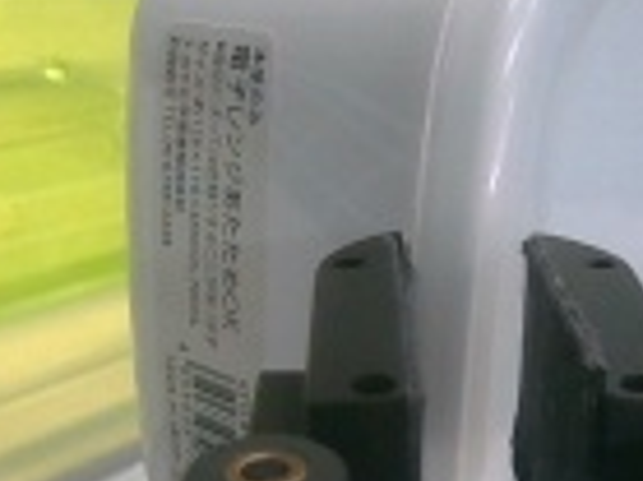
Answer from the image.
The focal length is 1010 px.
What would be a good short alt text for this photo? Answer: Black gripper jaws at a labeled translucent container
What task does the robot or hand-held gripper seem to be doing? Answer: Grasping a plastic container
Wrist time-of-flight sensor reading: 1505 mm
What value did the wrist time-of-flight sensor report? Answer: The wrist time-of-flight sensor reported 1505 mm.
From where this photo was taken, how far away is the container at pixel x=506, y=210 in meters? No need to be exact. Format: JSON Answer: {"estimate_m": 0.12}
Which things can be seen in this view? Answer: A translucent whitish container with a printed label and barcode, two black gripper jaws, and a blurry yellow-green area on the left.
